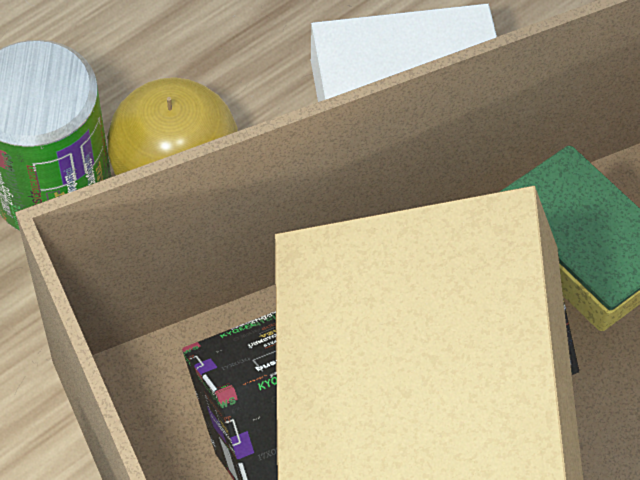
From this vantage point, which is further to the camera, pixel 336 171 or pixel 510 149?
pixel 510 149

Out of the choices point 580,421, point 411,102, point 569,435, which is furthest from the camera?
point 580,421

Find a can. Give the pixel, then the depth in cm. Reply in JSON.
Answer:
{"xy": [47, 125], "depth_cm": 101.0}

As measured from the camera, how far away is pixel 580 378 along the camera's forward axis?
1055 mm

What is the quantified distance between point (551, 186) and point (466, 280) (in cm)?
13.7

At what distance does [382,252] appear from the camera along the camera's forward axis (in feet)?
3.074

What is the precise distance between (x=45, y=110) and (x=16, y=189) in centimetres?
6.1

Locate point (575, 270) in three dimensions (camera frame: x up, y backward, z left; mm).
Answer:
(-17, -995, -142)

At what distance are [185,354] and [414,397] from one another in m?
0.161

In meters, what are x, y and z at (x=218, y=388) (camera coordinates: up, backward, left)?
(-0.078, -0.942, 0.053)

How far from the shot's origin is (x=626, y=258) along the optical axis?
3.288 feet

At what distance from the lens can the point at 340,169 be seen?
3.292 feet

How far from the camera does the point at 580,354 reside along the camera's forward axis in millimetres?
1063

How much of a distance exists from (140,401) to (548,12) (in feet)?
1.269

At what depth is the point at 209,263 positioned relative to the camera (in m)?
1.027

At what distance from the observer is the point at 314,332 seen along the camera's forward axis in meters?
0.924

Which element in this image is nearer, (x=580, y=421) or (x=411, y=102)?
(x=411, y=102)

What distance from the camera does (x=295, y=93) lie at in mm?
1158
